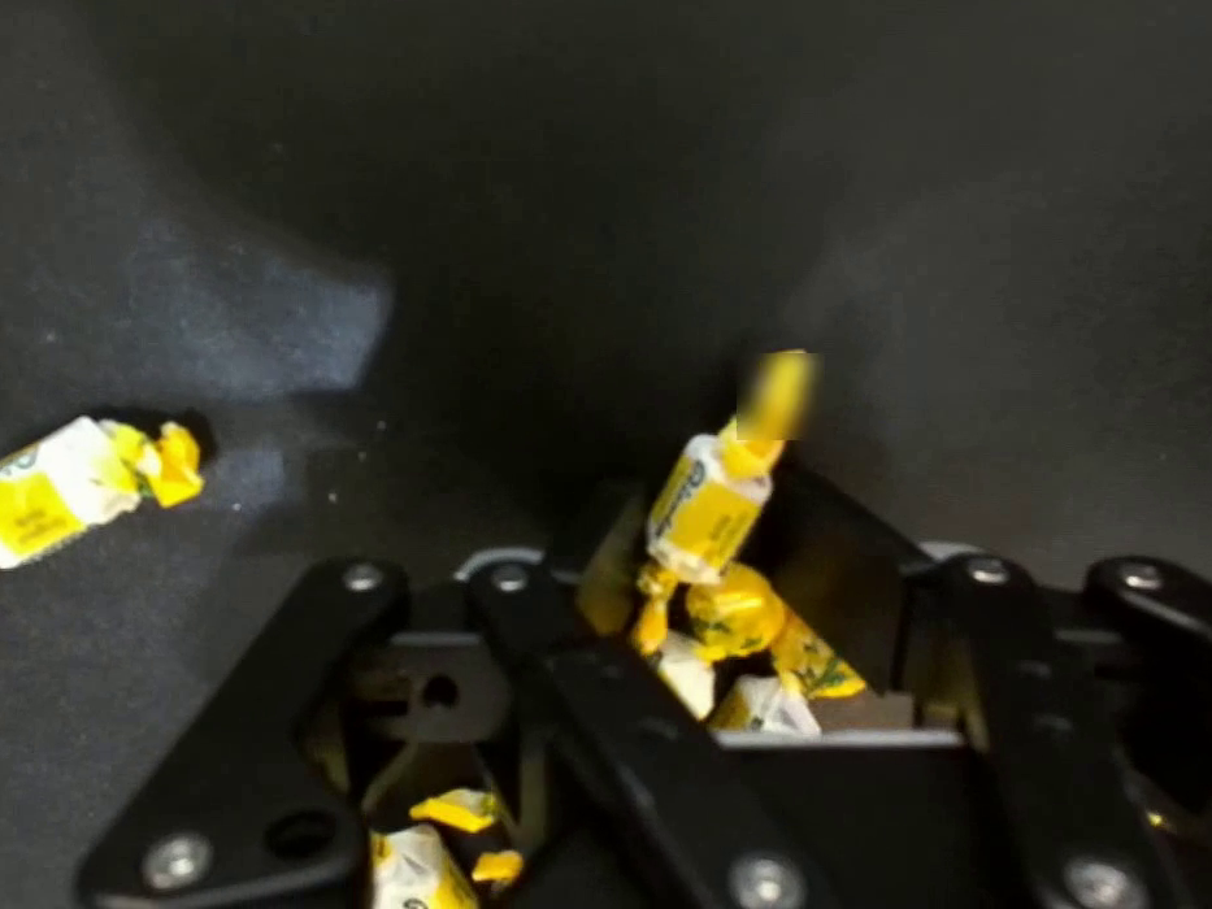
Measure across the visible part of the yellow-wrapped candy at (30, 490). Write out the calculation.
Physical span ≈ 1.5 cm
Edge pixels: (12, 457), (60, 545)
Span in pixels = √((60 - 12)² + (545 - 457)²) = 100 px
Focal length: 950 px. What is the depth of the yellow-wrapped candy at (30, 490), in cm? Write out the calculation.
Depth = focal length · physical span / span in pixels = 950 · 1.5 / 100 = 14.2 cm
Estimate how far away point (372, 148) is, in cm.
14.7
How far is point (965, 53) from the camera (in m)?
0.15
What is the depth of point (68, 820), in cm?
17.4
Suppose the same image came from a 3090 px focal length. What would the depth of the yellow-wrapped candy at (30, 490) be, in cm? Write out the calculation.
Depth = focal length · physical span / span in pixels = 3090 · 1.5 / 100 = 46.4 cm
